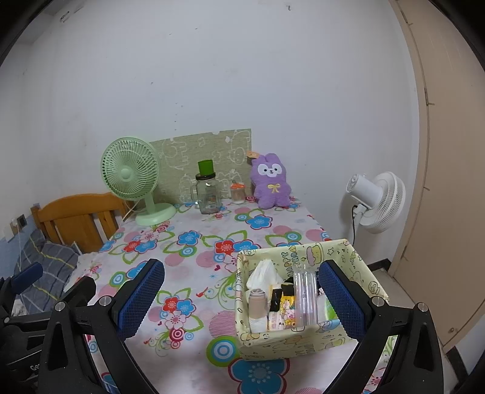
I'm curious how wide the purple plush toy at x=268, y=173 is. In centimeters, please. Around 11.9 cm, I'd say.
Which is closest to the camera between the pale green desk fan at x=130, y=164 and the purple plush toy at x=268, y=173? It looks like the pale green desk fan is nearer.
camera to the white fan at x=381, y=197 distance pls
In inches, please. 24.3 in from the camera.
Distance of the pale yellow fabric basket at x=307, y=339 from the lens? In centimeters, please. Roughly 16.3 cm.
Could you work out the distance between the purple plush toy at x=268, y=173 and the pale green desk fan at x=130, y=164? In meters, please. 0.469 m or so.
